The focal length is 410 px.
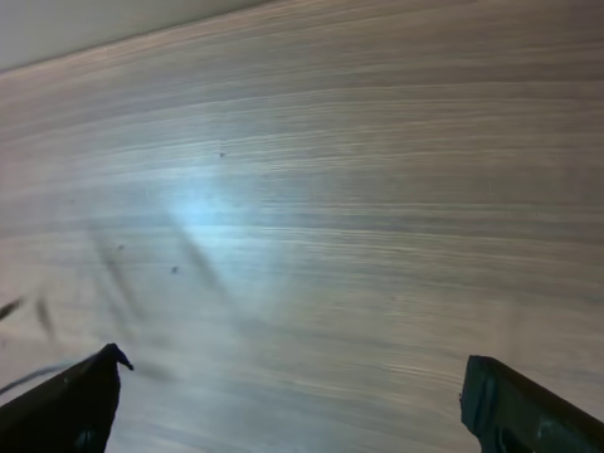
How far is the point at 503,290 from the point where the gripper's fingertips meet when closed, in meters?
0.275

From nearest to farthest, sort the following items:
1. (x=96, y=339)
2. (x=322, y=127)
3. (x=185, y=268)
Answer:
(x=322, y=127) < (x=185, y=268) < (x=96, y=339)

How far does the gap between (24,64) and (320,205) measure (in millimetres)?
506

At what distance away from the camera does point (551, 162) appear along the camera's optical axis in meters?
0.311

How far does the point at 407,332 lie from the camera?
1.133 ft

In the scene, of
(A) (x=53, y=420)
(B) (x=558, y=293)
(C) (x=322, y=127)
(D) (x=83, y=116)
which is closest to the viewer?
(A) (x=53, y=420)

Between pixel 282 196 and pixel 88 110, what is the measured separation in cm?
30.6

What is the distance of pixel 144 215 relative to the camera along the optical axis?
18.44 inches

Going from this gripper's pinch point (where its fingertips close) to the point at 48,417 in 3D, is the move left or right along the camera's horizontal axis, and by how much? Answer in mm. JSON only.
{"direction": "left", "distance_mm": 41}

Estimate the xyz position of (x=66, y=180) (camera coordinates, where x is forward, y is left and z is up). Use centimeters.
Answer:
(52.5, 30.8, 6.0)

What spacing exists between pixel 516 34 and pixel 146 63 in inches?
15.46

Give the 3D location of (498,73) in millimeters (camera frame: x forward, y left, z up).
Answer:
(329, -159, 124)

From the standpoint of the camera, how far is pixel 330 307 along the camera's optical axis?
0.373 metres

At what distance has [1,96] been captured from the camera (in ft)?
1.948

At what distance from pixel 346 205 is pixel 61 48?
44.7 centimetres

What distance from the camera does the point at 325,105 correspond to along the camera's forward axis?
15.27 inches

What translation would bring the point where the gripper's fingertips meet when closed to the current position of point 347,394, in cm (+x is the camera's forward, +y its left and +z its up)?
(26.7, -4.2, -11.4)

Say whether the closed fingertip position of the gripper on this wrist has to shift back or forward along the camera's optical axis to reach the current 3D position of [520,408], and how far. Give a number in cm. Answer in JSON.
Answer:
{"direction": "back", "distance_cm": 2.0}

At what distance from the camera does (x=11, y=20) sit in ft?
1.540

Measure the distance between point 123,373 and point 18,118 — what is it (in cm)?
39.7

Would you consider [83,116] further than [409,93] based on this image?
Yes

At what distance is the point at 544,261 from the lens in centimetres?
30.9

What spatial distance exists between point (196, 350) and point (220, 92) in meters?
0.276

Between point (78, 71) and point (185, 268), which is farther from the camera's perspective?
point (78, 71)

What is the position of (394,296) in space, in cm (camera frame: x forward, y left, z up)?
(35.1, -7.9, -6.0)

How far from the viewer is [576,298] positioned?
299 millimetres

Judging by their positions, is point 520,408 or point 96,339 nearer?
point 520,408
